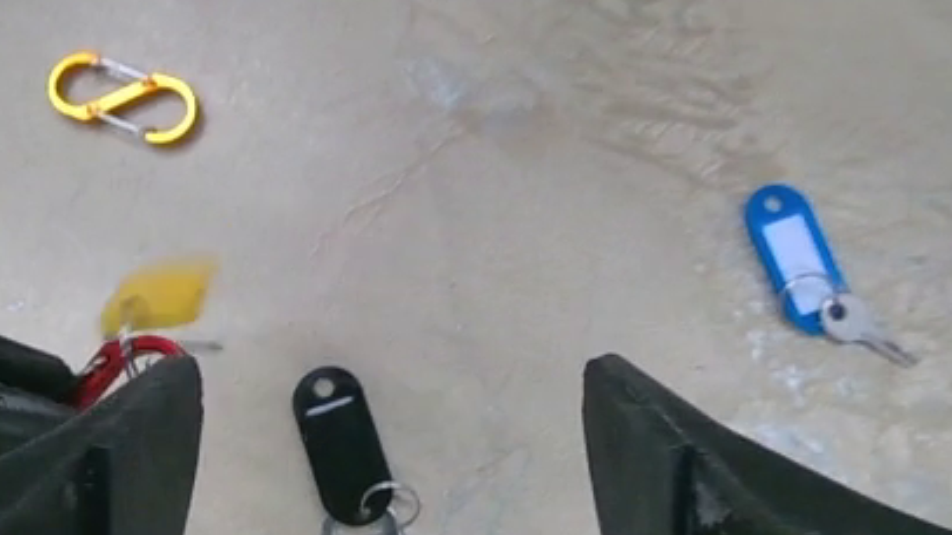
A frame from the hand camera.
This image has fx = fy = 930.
The black tag at (348,463) has a width of 2 cm.
The length of the black tag at (348,463) is about 5 cm.
The overall length of the blue tag at (786,231) works out to 4 cm.
The distance from the blue tag at (786,231) to the black tag at (348,463) is 15 cm.
